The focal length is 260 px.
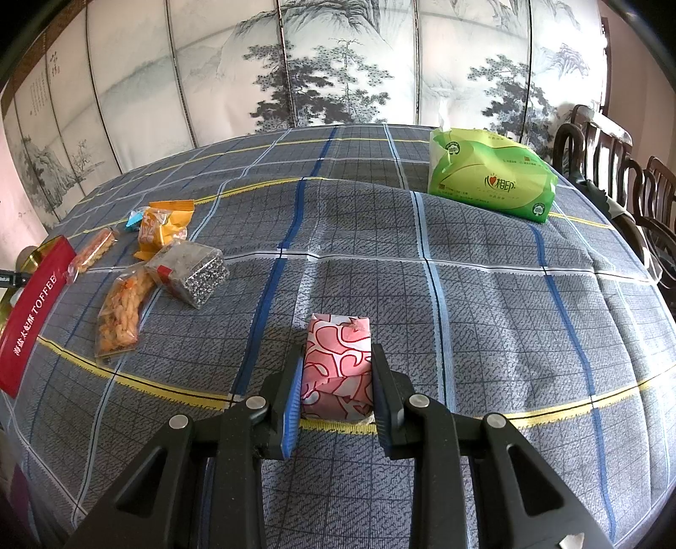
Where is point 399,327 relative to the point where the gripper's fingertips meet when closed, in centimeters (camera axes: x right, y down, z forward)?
(3.2, -1.4, 0.9)

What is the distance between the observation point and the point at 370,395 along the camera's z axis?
0.310 feet

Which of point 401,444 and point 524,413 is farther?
point 524,413

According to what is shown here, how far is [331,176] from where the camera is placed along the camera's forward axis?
0.922 feet

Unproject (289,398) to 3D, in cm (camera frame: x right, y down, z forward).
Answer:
(-1.5, 3.5, 7.6)

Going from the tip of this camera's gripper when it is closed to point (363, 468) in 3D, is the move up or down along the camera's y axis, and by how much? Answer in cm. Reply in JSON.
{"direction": "down", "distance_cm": 4.1}

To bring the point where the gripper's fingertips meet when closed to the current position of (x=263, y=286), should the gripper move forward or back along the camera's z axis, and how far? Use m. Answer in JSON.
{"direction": "forward", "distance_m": 0.035}

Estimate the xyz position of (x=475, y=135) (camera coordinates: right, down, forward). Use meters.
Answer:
(0.138, -0.150, 0.200)

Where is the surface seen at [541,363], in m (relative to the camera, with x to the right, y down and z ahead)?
(0.118, 0.045, 0.111)

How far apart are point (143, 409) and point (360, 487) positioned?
4.95 inches

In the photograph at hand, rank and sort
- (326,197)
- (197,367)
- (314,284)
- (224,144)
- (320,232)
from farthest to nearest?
(224,144)
(326,197)
(320,232)
(314,284)
(197,367)

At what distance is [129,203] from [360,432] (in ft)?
1.63

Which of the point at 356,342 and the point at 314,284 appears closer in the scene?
the point at 356,342

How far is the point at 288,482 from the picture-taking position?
3.43 inches

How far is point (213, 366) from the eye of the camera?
0.417 feet

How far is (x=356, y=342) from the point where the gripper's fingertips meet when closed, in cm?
2.4

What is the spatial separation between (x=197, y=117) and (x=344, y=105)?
63.6 centimetres

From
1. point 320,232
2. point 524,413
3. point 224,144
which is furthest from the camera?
point 224,144

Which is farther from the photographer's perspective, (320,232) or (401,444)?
(320,232)

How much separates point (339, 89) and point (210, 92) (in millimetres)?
532

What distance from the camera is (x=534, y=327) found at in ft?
0.42

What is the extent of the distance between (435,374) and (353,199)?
6.18 inches

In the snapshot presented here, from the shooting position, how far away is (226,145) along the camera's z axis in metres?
0.48

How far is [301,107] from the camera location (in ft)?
2.66

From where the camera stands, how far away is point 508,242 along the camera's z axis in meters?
0.17

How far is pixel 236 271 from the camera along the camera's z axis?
179mm

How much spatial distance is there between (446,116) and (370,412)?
1123 millimetres
